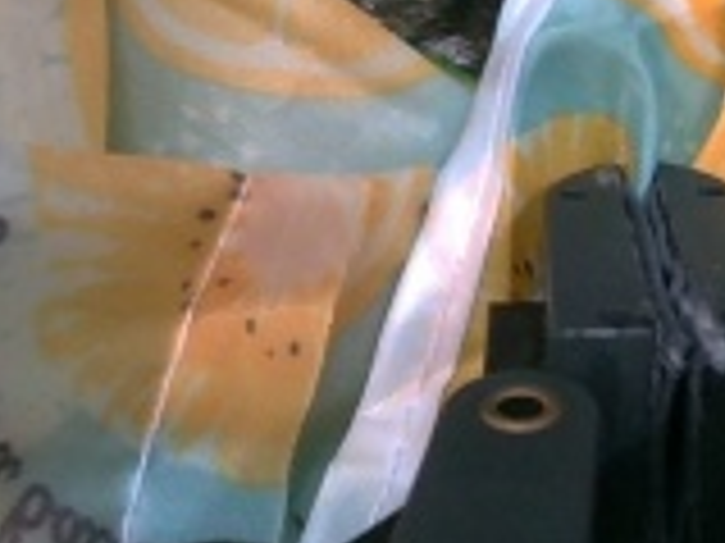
How far does the point at x=718, y=531 sit from the point at x=581, y=335?
A: 3 centimeters
B: 2 centimeters
B
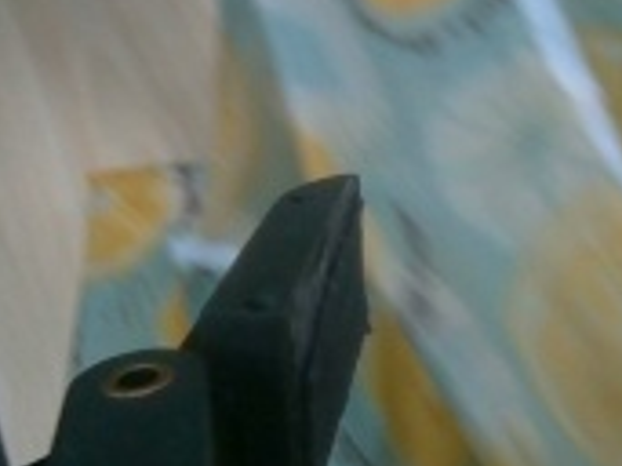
How far does the point at x=194, y=5 sit from the point at x=67, y=303?
A: 12 centimeters
B: 6 centimeters
A
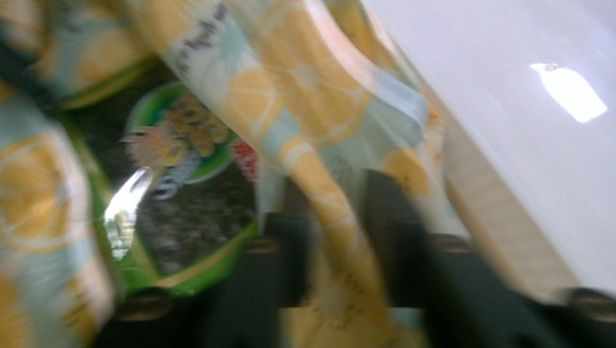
How far does the point at x=147, y=55 sit from the point at x=228, y=61?
A: 6 centimeters
B: 4 centimeters
A
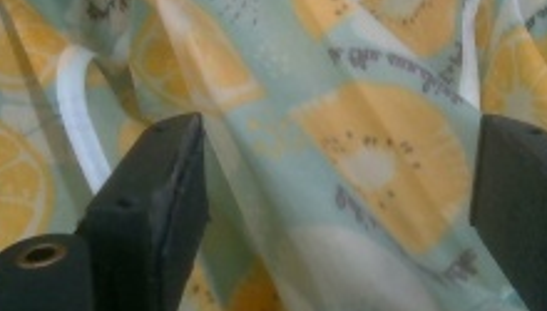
How far does the point at x=540, y=302 sit from the point at x=384, y=83?
A: 7 centimeters
B: 16 centimeters
C: 5 centimeters
D: 11 centimeters
A
